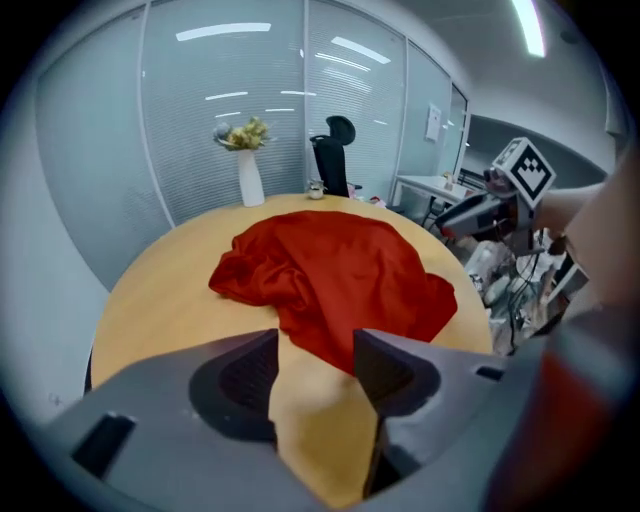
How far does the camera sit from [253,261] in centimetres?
23.7

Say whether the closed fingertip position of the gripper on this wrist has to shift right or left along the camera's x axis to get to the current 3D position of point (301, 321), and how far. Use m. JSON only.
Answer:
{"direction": "left", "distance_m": 0.029}

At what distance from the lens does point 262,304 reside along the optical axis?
225 millimetres

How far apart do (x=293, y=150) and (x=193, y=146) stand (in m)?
0.686

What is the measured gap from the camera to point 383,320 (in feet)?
0.570

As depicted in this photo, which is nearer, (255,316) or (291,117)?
(255,316)

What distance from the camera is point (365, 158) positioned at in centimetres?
123.9

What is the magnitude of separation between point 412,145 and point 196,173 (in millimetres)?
2142

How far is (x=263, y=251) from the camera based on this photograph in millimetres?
260

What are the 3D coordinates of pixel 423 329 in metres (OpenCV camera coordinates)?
(0.155, 0.108, 0.181)

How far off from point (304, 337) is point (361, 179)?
1.521 metres

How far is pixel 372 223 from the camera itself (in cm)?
35.4

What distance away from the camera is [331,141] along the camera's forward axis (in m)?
0.647

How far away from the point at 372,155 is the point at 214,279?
1.603m

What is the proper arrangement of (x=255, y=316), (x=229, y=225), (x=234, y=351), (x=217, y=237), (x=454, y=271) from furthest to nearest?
(x=229, y=225) → (x=217, y=237) → (x=454, y=271) → (x=255, y=316) → (x=234, y=351)

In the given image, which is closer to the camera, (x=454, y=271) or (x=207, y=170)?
(x=454, y=271)

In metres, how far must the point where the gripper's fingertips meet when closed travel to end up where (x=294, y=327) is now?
0.096

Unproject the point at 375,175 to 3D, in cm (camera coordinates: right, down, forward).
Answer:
(59.9, -83.6, 139.7)

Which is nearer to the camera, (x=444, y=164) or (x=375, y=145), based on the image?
(x=375, y=145)

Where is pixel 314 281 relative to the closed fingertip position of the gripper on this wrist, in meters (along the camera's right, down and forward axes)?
(-0.012, -0.020, 0.085)

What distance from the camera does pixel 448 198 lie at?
915 mm

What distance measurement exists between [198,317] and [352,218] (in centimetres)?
40.2

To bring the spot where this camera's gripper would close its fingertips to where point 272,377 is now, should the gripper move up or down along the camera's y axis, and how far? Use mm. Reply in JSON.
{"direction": "down", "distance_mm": 44}

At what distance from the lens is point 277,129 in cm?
83.7

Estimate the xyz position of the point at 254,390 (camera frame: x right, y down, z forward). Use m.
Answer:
(-0.043, 0.092, 0.077)

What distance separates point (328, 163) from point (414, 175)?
152.2cm

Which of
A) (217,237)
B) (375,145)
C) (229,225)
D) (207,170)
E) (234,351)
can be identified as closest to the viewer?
(234,351)
